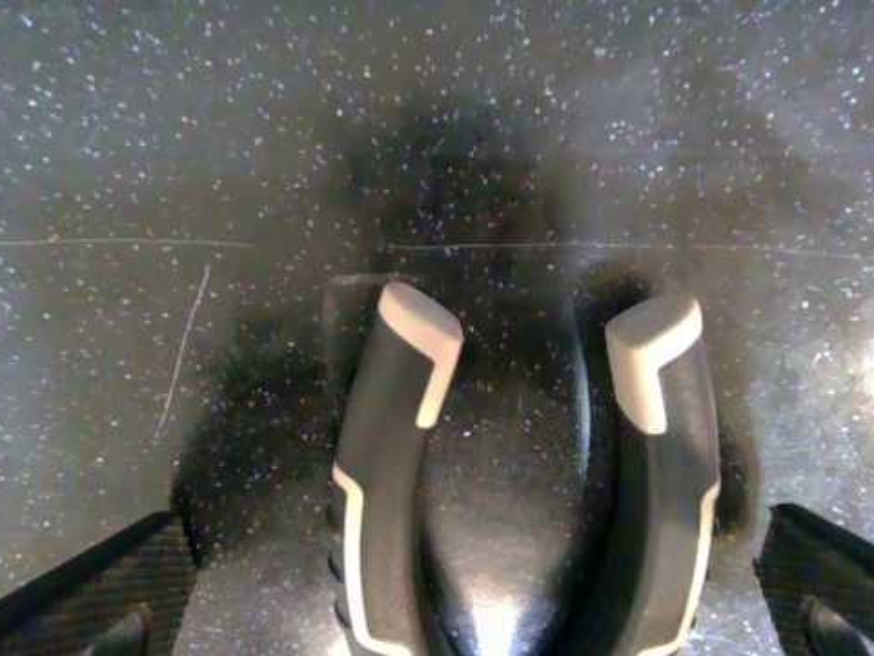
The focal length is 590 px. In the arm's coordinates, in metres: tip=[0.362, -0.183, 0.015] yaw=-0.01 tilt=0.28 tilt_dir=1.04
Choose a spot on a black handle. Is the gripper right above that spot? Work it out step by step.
Black handle: pixel (414, 343)
Where the gripper would land: (461, 540)
Gap right in the image ≈ -0.006 m
Gap up in the image ≈ 0.038 m
Image right, in the arm's axes = (cos(yaw), sin(yaw)) = (cos(-0.01), sin(-0.01)) = (1.000, -0.010)
Image up, in the arm's axes = (-sin(yaw), cos(yaw)) = (0.010, 1.000)
Move = gap right × image right + gap up × image up = -0.006 × (1.000, -0.010) + 0.038 × (0.010, 1.000) = (-0.006, 0.038) m
Goal = tip + move = (0.362, -0.183) + (-0.006, 0.038) = (0.356, -0.145) m
Distance to move = √((-0.006)² + 0.038²) = 0.038 m
Lined up (within 0.02 m)? 0.038 ≥ 0.02, so no
